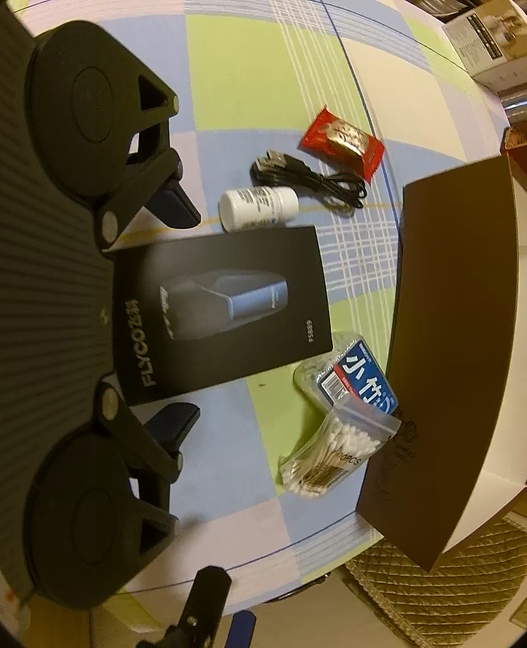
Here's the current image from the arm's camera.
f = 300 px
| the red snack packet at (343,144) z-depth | 203 mm. |
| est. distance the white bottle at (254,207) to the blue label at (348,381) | 133 mm. |
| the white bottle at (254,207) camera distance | 175 mm. |
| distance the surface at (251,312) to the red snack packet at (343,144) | 154 mm. |
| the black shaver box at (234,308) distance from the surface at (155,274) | 44 mm. |
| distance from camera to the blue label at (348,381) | 206 mm. |
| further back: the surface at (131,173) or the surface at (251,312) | The surface at (251,312). |
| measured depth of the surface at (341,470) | 199 mm. |
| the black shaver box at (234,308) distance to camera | 154 mm. |
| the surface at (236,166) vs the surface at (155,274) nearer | The surface at (155,274). |
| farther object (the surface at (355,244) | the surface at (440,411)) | The surface at (355,244). |
